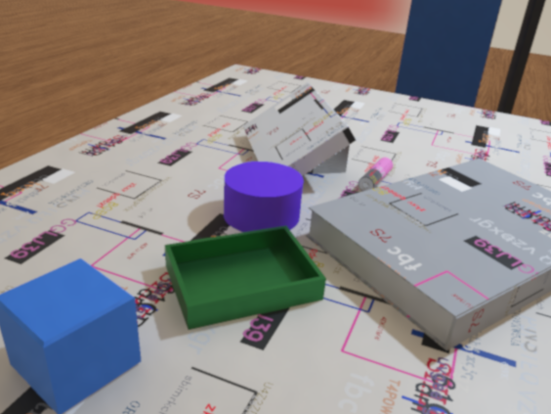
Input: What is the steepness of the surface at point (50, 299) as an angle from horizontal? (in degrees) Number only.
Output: 0
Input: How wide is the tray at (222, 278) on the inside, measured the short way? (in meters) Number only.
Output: 0.055
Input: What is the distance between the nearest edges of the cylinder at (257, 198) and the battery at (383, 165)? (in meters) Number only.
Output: 0.065
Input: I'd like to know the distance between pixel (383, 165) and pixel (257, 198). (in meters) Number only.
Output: 0.148
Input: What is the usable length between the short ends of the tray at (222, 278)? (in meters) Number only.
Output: 0.076
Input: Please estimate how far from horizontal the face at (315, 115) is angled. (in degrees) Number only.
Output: 35
